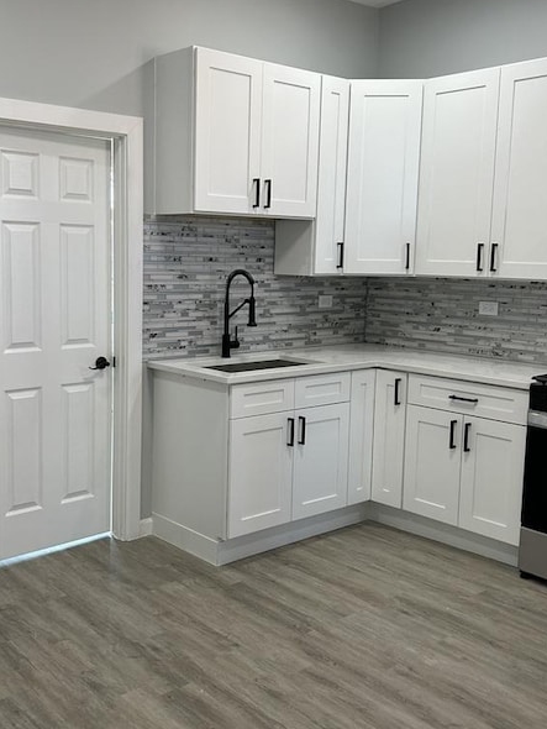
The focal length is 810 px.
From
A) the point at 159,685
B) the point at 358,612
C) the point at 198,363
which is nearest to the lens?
the point at 159,685

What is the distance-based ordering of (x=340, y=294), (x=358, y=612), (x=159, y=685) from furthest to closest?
(x=340, y=294) > (x=358, y=612) > (x=159, y=685)

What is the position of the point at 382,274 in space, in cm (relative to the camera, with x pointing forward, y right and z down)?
(441, 58, -48)

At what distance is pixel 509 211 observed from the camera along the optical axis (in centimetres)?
397

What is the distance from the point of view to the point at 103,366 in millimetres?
3930

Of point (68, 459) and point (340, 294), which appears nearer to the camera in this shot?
point (68, 459)

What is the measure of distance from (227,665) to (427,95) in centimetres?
300

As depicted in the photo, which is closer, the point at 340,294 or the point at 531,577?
the point at 531,577

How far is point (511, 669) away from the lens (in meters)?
2.96

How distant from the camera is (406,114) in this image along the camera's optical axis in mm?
4322

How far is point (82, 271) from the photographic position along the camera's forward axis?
381 centimetres

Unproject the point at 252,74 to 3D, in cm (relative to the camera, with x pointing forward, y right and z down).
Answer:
(383, -10, -137)

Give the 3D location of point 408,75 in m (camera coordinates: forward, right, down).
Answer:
(4.75, 0.78, -1.68)

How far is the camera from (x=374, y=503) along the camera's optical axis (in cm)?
448

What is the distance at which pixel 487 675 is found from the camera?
2.91 meters

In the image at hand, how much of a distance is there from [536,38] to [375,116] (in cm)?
87

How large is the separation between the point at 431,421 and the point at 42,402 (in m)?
1.89

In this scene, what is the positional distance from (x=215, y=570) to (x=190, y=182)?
1778 mm

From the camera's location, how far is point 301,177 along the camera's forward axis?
4115mm

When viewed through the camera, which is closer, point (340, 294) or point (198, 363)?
point (198, 363)

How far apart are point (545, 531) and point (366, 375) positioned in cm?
117

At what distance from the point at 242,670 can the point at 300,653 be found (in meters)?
0.25

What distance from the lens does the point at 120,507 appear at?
4.04m
